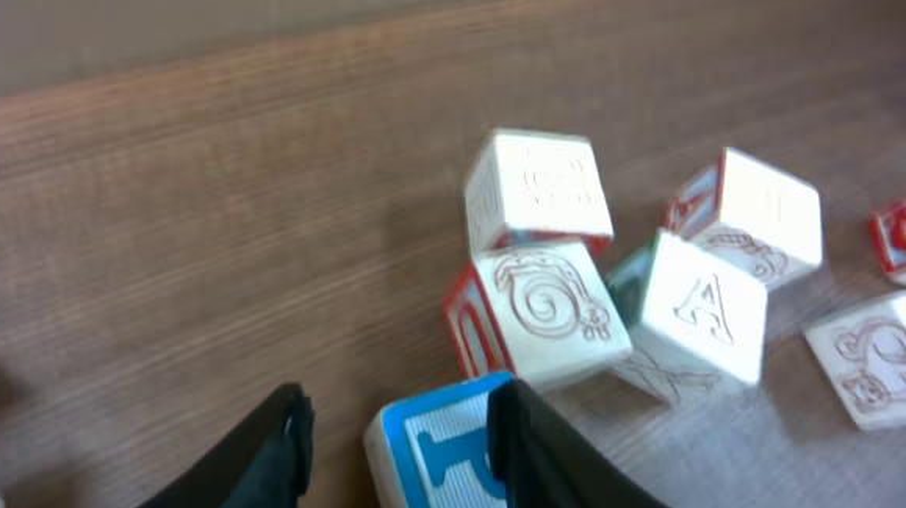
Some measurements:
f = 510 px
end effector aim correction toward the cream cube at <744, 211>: right: 0.098 meters, then up: 0.013 meters
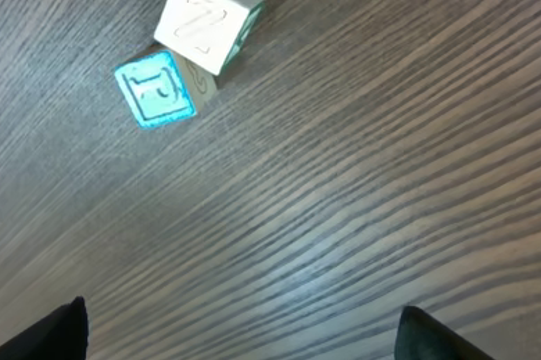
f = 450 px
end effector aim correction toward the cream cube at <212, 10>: left: 0.011 meters, then up: 0.053 meters
